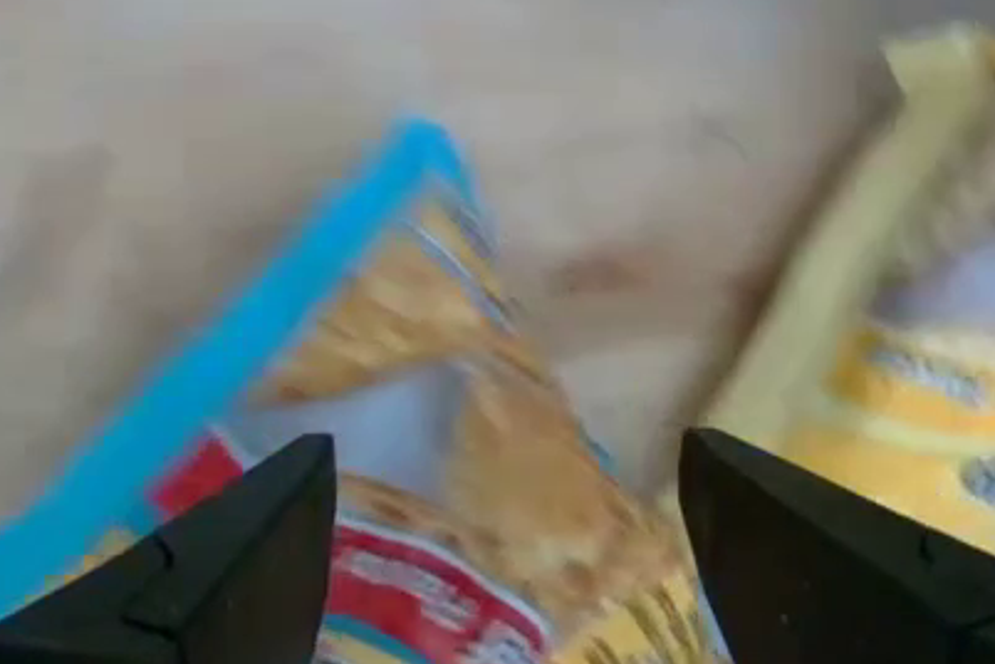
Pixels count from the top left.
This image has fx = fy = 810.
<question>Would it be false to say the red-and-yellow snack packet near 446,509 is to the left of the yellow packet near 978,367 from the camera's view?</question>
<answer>no</answer>
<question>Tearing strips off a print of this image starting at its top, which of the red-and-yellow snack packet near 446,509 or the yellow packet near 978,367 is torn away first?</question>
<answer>the yellow packet</answer>
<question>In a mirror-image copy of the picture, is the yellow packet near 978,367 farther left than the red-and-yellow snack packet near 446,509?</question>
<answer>yes</answer>
